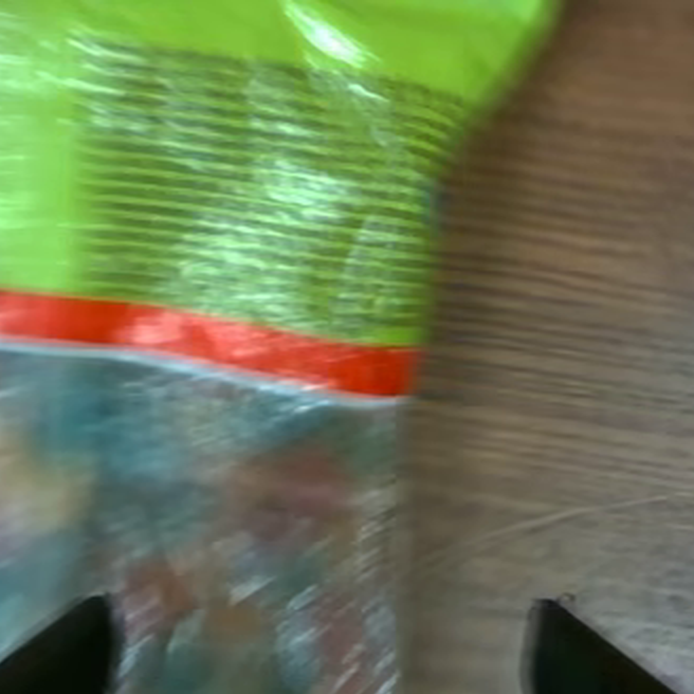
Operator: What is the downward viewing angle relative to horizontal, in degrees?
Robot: 79°
